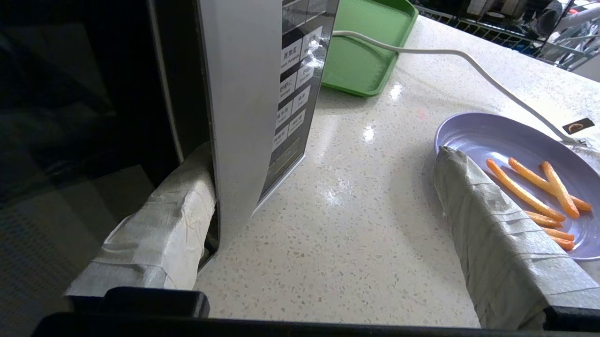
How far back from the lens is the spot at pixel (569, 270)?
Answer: roughly 2.8 inches
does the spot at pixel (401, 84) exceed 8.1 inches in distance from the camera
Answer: yep
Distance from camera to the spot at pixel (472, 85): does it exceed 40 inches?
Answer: nope
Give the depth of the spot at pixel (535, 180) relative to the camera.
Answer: roughly 13.2 inches
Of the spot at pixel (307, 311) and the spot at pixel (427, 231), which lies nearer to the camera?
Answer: the spot at pixel (307, 311)
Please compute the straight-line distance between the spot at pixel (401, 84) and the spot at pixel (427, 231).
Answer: roughly 9.3 inches
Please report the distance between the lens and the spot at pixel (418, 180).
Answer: roughly 12.4 inches
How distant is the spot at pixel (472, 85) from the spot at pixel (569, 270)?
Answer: roughly 18.3 inches
